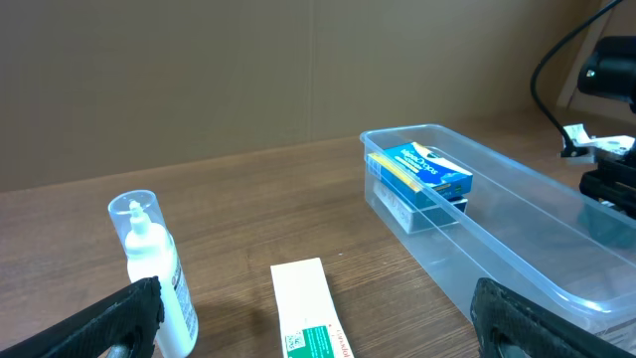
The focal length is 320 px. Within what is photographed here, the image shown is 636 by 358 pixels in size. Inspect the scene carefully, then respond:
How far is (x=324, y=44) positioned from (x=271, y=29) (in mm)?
100

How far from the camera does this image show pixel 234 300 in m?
0.313

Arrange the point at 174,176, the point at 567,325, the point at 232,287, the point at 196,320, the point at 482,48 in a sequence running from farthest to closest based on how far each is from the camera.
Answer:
the point at 482,48 → the point at 174,176 → the point at 232,287 → the point at 196,320 → the point at 567,325

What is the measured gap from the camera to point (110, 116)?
0.503 metres

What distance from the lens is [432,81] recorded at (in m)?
0.718

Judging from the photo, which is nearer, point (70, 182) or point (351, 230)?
point (351, 230)

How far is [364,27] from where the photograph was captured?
1.963 feet

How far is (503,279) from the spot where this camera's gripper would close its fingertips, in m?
0.201

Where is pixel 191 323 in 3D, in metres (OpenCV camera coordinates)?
(-0.104, 0.117, 0.261)

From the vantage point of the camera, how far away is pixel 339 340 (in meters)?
0.243

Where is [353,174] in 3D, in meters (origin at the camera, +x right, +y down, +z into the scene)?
(0.057, -0.009, 0.544)

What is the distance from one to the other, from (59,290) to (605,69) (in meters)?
0.621

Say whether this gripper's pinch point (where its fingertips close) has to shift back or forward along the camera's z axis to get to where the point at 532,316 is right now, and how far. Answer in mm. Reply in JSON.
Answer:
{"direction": "back", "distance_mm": 26}

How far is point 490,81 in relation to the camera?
78.8 cm

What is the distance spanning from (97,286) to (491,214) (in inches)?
17.83

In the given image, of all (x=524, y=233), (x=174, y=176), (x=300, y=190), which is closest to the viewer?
(x=524, y=233)

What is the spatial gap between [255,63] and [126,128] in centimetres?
23.8

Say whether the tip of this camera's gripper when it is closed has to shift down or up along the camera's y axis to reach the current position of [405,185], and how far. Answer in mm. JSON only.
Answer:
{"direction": "up", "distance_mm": 28}

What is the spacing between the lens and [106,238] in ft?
1.302

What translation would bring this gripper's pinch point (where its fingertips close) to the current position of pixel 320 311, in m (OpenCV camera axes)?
(0.002, 0.075, 0.171)

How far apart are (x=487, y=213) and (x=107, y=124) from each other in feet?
1.876

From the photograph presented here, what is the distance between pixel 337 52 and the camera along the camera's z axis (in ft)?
1.967

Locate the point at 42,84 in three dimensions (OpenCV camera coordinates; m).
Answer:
(-0.391, -0.135, 0.450)

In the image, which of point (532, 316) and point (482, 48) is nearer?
point (532, 316)

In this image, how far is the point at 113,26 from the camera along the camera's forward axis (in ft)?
1.482

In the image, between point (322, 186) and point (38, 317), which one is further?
point (322, 186)

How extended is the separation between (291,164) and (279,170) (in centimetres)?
3.0
